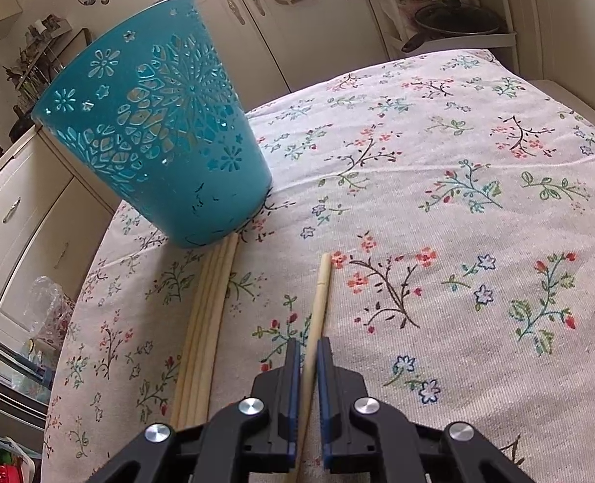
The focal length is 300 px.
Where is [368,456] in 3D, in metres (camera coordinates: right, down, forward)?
(0.017, 0.052, 0.058)

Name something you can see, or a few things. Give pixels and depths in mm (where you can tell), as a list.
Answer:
- pan (457,21)
- single chopstick (320,300): 141 mm
- floral tablecloth (481,251): 123 mm

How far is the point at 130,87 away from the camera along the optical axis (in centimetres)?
12.4

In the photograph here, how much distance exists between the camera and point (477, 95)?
0.207m

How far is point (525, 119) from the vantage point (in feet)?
0.541

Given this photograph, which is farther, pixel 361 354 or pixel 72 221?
pixel 72 221

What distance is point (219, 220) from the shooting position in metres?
0.202

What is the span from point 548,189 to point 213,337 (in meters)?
0.205

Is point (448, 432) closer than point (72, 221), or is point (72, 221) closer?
point (448, 432)

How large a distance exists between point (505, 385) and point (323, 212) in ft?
0.449

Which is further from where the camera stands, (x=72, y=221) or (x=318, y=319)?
(x=72, y=221)

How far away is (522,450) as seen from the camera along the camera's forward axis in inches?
2.42

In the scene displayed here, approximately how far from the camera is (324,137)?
0.808 ft

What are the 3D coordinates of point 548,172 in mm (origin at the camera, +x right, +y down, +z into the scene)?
(147, -47, 130)

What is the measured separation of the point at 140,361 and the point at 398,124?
0.838ft

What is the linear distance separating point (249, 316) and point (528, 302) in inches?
5.33

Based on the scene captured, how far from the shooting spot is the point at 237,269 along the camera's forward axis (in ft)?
0.600

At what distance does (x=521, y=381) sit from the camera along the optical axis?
7.8 centimetres
